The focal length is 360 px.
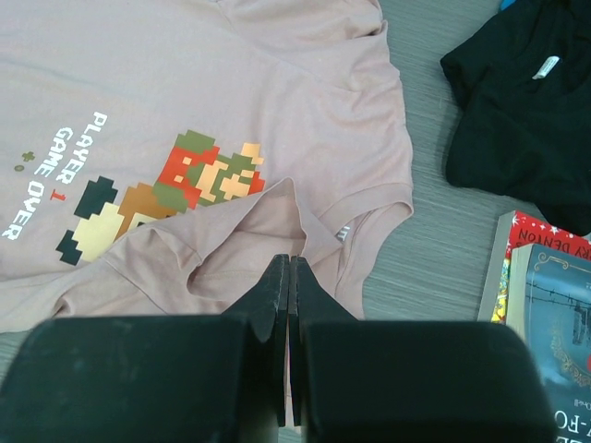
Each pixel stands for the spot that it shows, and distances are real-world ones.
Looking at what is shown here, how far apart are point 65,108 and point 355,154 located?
286 mm

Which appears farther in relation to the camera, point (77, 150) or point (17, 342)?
point (77, 150)

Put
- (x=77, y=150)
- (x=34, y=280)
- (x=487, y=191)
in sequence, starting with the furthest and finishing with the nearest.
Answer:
(x=487, y=191) → (x=77, y=150) → (x=34, y=280)

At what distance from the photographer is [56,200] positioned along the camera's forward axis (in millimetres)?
322

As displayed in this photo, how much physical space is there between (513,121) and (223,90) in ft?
0.96

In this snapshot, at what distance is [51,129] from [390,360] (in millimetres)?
402

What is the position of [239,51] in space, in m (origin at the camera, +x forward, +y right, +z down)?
(0.383, -0.061, -0.181)

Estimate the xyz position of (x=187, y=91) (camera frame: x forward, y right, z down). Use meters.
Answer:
(0.365, -0.111, -0.131)

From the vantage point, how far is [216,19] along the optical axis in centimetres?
39.0

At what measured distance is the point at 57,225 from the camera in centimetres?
31.8

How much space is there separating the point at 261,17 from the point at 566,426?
482 mm

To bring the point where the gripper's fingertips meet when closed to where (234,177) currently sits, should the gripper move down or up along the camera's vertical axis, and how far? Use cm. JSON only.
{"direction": "up", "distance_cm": 6.0}

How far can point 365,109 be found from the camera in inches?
14.90

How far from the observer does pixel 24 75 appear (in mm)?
349

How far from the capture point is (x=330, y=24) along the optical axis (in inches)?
15.52

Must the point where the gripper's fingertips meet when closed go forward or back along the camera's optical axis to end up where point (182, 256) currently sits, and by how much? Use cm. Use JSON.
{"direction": "forward", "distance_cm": 16.0}

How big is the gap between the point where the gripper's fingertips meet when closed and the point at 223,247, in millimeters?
175

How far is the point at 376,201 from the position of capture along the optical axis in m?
0.35

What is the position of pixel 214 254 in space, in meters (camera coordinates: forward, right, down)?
(0.311, -0.071, 0.028)

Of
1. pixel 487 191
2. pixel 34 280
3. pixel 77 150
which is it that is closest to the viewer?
pixel 34 280

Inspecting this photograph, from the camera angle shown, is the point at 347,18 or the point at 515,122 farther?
the point at 347,18

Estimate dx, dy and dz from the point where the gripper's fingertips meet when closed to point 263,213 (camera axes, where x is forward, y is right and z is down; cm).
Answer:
(18.5, -2.8, -2.5)

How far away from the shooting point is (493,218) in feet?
1.23

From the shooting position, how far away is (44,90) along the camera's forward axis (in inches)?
13.68

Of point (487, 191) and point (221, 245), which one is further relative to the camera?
point (487, 191)

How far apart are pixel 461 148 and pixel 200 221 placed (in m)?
0.26

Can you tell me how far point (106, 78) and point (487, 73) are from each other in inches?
15.28
